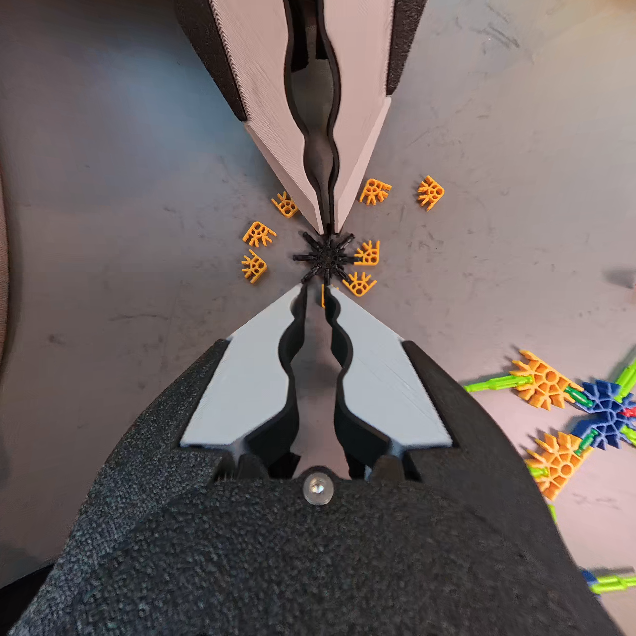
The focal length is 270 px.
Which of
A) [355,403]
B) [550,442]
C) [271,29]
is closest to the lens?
[355,403]

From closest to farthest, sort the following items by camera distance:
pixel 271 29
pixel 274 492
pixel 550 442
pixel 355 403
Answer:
1. pixel 274 492
2. pixel 355 403
3. pixel 271 29
4. pixel 550 442

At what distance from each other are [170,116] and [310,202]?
0.11 m

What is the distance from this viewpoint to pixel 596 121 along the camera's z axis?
15.7 centimetres

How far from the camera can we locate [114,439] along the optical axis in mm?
161

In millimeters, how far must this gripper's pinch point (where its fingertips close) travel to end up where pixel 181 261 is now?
85

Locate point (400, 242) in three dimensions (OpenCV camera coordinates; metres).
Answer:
(0.049, -0.045, 0.159)

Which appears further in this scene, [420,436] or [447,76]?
[447,76]

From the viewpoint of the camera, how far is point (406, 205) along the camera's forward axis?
0.16 m

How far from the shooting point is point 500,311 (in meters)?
0.16

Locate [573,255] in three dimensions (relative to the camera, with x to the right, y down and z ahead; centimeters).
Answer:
(15.0, -3.7, 15.7)

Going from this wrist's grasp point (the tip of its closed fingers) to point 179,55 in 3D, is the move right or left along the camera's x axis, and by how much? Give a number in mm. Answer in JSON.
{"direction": "left", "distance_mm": 84}

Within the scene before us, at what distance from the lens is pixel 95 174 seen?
0.533 feet

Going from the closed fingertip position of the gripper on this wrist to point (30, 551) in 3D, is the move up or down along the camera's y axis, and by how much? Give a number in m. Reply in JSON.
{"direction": "down", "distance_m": 0.155}

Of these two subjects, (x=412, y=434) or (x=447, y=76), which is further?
(x=447, y=76)

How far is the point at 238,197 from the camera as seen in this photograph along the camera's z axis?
0.16 metres

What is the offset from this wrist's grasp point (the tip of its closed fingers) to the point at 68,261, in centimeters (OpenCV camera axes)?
(-15.2, -2.0, 1.0)

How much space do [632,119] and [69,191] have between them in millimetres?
339

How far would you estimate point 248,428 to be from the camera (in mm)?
67

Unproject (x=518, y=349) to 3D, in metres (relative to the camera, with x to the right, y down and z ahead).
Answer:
(0.118, 0.018, 0.157)

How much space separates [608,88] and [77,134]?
0.32m

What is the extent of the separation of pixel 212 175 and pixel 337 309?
0.387ft

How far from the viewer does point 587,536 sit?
0.507 ft

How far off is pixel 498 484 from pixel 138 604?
67 millimetres

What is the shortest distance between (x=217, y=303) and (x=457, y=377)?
15.0 centimetres

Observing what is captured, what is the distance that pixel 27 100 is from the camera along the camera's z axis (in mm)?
163

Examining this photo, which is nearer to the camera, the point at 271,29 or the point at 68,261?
the point at 271,29
